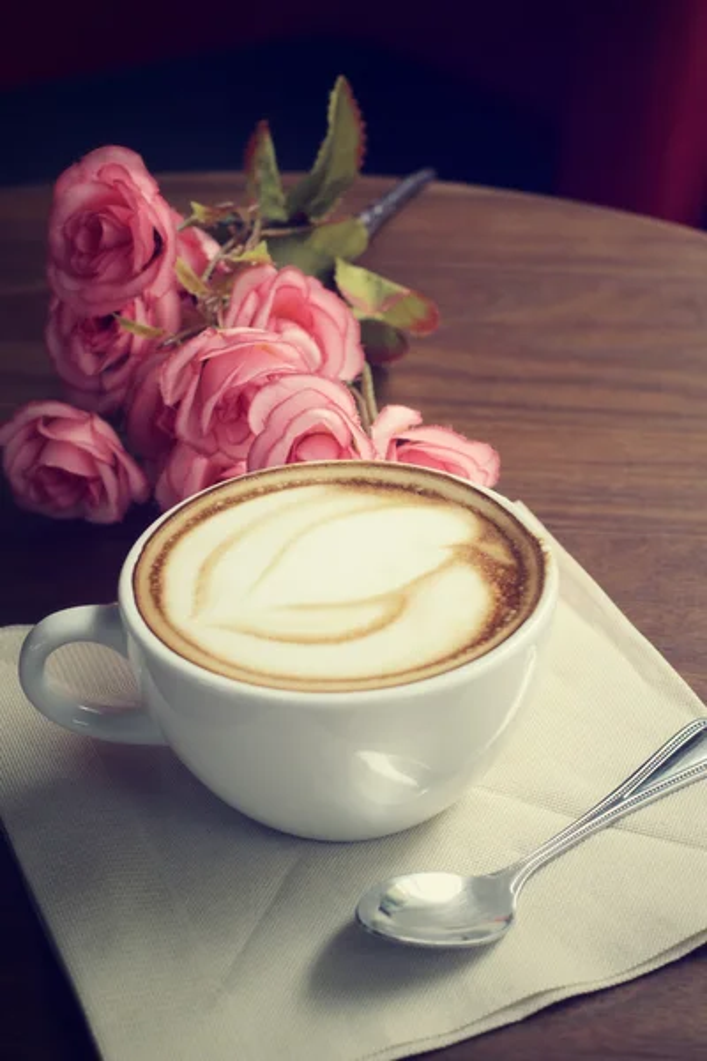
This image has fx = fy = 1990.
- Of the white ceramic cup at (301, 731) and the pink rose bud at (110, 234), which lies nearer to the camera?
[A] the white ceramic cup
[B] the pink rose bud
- [A] the white ceramic cup
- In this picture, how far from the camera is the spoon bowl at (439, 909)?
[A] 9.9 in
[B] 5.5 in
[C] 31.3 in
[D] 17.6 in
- [D] 17.6 in
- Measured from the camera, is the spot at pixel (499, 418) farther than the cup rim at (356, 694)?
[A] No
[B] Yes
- [B] Yes
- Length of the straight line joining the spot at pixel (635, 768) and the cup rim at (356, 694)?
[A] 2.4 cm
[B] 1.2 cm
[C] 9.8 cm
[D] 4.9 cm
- [C] 9.8 cm
